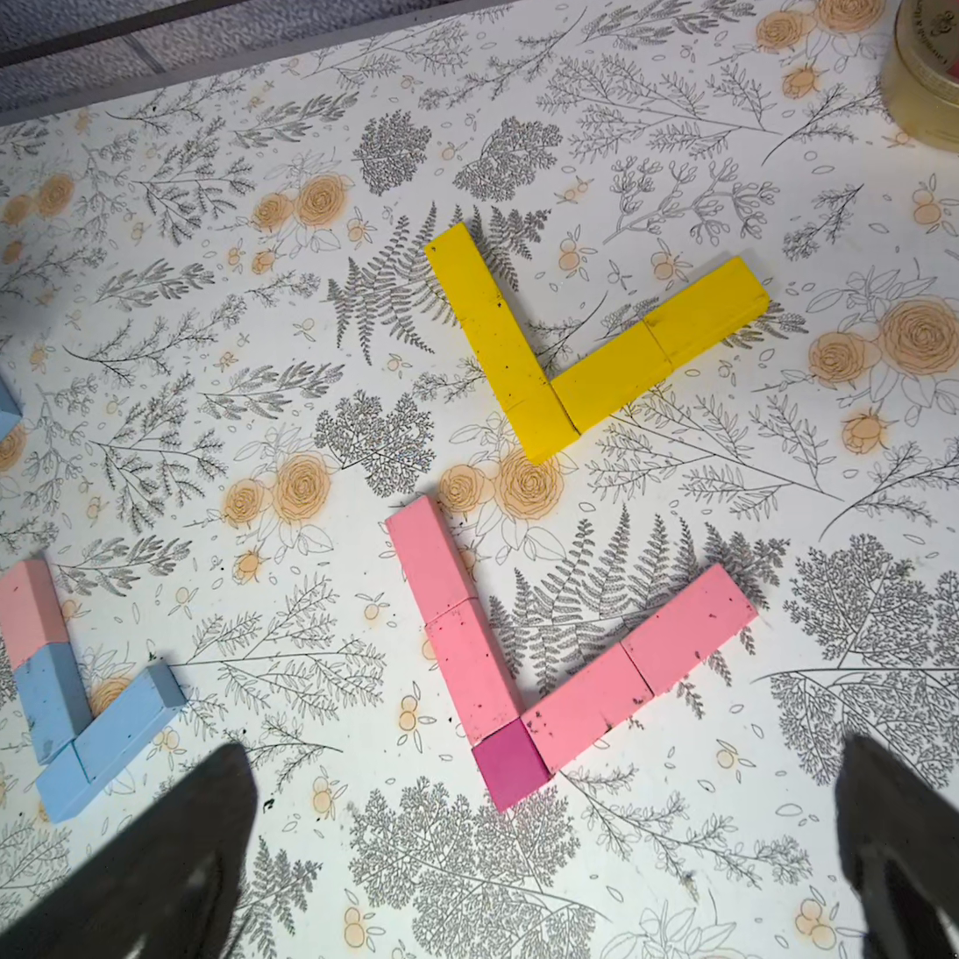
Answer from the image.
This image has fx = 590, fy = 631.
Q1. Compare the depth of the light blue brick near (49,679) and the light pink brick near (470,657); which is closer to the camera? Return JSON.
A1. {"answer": "light pink brick"}

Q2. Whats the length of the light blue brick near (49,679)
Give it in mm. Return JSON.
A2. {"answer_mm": 60}

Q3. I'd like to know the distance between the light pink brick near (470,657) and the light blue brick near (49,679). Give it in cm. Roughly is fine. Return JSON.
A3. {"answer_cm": 28}

